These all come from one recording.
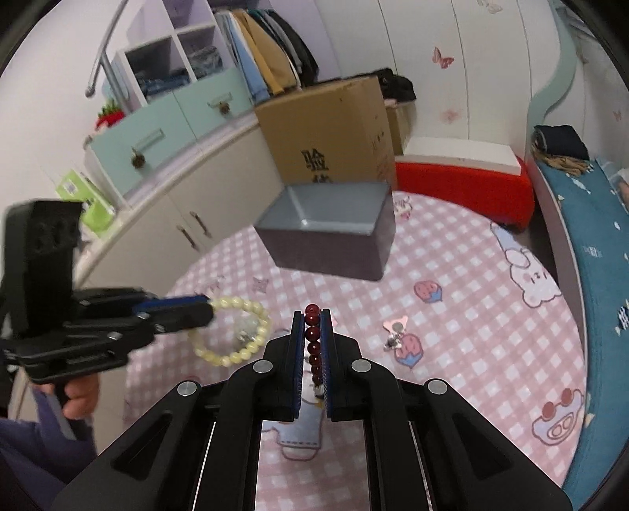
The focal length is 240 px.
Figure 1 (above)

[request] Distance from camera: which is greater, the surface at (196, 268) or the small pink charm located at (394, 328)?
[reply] surface at (196, 268)
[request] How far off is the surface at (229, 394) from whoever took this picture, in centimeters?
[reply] 6.5
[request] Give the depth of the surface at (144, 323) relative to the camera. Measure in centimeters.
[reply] 11.8
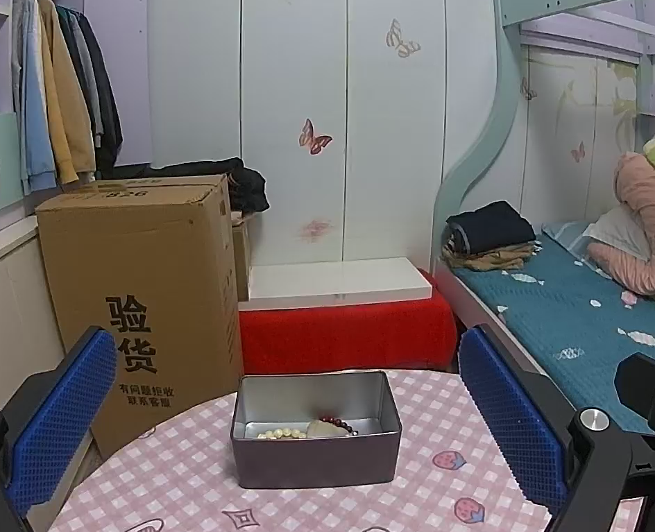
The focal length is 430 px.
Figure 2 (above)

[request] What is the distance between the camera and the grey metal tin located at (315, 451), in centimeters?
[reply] 34.6
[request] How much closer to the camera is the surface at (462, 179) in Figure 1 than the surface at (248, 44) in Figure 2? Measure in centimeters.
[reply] 43.7
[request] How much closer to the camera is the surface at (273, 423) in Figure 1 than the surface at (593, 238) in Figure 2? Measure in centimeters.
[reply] 130.9
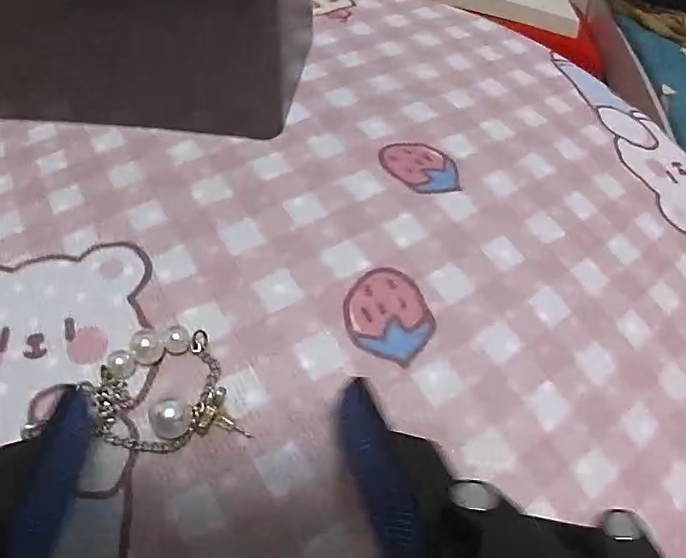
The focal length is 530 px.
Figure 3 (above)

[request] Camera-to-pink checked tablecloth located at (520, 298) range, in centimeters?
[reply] 16.5
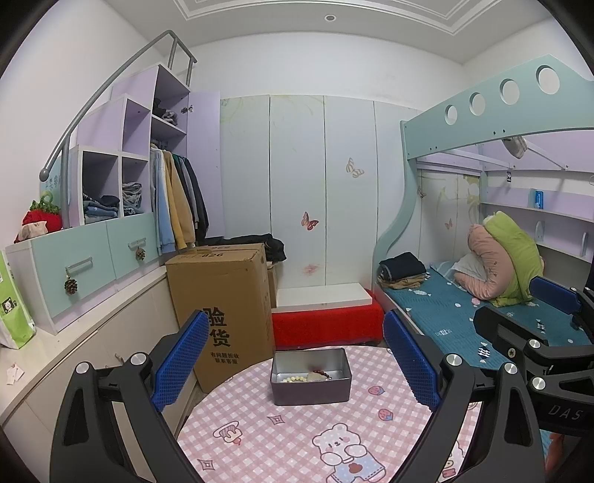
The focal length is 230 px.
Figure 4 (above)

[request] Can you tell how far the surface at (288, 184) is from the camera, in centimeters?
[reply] 161.3
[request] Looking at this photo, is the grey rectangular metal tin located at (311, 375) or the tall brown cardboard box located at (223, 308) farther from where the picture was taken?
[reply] tall brown cardboard box
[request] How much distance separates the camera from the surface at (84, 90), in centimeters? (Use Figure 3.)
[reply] 18.6
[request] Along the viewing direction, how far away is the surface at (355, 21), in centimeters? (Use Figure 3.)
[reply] 26.7
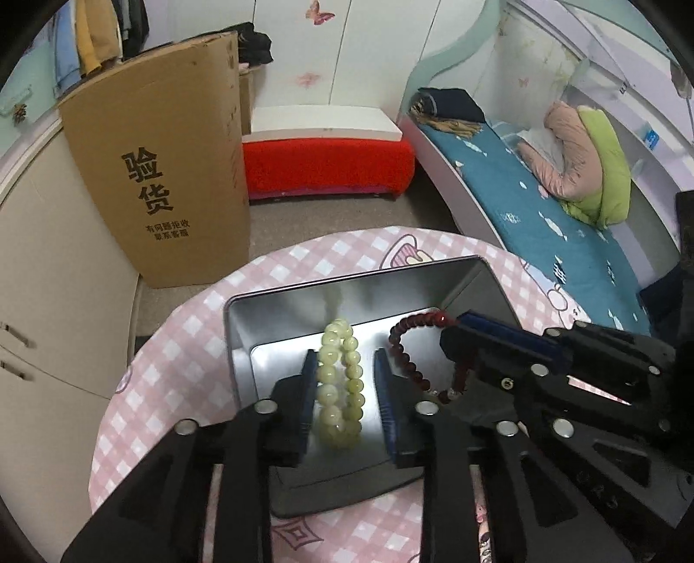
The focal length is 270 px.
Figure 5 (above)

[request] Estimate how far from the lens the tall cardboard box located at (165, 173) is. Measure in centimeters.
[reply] 52.7
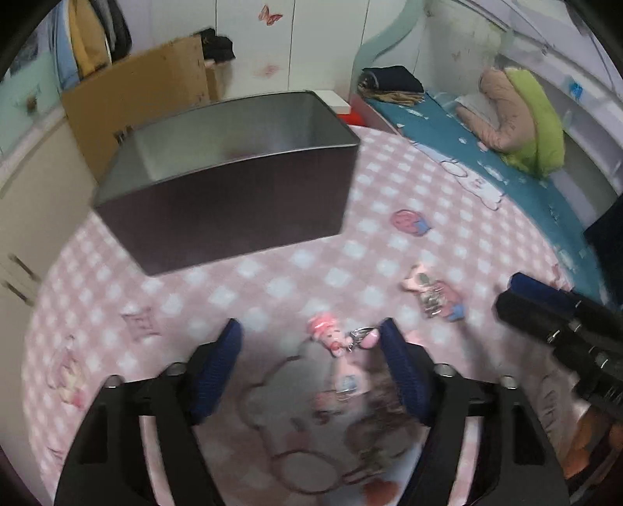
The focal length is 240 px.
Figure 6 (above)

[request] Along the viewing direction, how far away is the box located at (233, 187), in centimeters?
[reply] 10.4
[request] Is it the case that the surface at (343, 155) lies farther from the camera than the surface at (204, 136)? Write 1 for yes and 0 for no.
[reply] 0
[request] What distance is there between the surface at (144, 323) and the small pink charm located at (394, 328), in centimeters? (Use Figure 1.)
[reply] 20.6
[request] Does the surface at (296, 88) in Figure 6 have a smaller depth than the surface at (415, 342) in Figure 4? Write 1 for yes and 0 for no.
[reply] 0
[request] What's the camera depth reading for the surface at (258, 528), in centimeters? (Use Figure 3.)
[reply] 11.6
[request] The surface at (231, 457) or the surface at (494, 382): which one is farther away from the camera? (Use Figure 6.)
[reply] surface at (494, 382)
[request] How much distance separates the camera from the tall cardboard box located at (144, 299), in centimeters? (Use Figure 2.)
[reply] 95.6
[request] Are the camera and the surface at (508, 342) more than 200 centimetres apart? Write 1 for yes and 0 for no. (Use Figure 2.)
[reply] 0
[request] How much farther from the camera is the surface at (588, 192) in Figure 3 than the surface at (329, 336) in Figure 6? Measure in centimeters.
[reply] 7.6
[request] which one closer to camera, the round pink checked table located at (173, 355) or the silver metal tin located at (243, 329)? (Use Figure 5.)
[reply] silver metal tin
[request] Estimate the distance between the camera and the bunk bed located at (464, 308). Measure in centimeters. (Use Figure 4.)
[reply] 111.0
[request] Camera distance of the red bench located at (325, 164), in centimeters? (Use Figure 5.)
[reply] 105.1
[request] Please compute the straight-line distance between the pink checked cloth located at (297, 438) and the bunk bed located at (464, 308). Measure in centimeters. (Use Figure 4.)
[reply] 132.1
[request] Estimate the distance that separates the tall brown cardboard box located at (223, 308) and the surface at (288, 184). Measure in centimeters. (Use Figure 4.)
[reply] 100.1
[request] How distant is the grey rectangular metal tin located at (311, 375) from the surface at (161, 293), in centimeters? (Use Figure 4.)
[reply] 82.7
